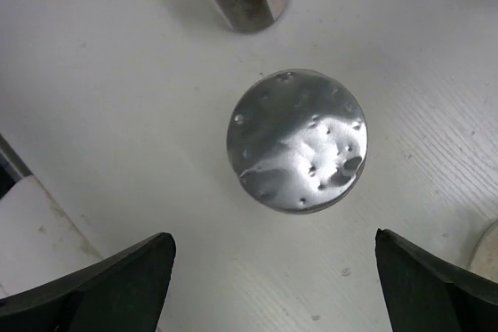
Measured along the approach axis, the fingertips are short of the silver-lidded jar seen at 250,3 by 0.169 meters.
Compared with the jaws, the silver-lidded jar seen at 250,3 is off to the left.
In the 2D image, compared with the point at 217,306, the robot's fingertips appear higher.
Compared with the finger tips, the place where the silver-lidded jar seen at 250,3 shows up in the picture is higher.
